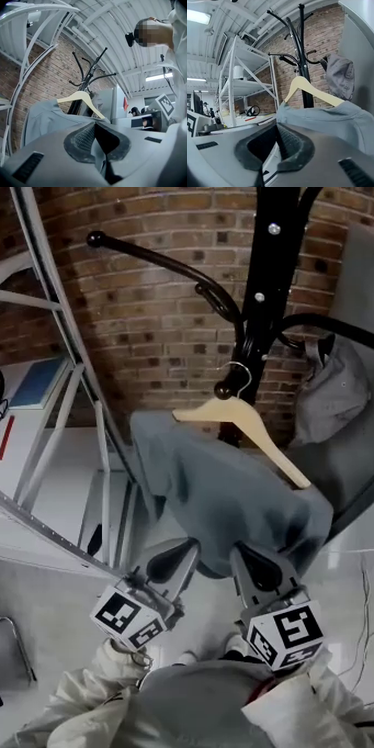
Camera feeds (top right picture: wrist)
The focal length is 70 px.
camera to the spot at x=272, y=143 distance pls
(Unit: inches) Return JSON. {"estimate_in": 3.6}
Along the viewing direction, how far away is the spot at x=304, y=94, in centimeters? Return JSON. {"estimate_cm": 32.4}
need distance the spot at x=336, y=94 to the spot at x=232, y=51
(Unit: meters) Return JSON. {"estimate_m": 0.873}
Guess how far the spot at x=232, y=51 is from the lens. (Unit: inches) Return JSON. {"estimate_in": 19.9}
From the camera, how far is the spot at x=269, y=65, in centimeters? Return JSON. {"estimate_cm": 107.3}
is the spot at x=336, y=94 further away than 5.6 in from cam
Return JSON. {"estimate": true}
